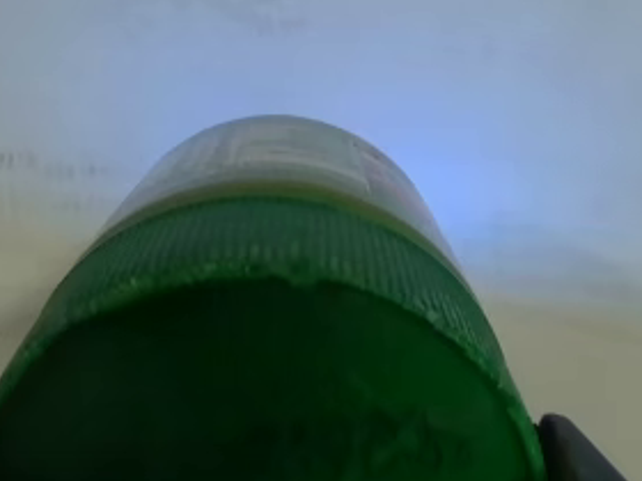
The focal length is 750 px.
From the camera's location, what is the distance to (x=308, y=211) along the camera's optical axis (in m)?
0.083

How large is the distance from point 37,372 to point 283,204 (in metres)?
0.031

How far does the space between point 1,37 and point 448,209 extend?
0.142 metres

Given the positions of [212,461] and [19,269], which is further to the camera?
[19,269]

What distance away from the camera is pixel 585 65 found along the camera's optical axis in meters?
0.190

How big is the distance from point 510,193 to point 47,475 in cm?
16.4

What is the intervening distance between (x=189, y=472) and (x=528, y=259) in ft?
0.549

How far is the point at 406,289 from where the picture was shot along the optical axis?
0.075m

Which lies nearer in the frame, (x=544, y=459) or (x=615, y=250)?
(x=544, y=459)

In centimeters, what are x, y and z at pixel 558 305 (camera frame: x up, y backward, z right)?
(-1.9, -23.0, 6.9)

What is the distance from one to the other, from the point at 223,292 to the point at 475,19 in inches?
5.57

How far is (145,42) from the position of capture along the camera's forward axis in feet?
0.671

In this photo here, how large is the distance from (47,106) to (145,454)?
174 millimetres

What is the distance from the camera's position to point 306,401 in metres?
0.072

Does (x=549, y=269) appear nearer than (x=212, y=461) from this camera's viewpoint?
No

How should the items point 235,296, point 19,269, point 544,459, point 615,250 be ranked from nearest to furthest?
1. point 235,296
2. point 544,459
3. point 615,250
4. point 19,269

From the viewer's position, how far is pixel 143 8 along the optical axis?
0.199 meters

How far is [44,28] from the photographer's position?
0.679ft

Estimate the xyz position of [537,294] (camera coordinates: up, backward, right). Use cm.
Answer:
(-1.6, -22.9, 6.3)

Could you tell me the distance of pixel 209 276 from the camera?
6.8 centimetres

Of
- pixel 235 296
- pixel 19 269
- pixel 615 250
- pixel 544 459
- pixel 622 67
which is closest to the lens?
pixel 235 296

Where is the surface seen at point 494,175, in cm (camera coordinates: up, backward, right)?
(1.8, -21.0, 4.7)

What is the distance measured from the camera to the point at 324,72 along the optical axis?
0.660ft
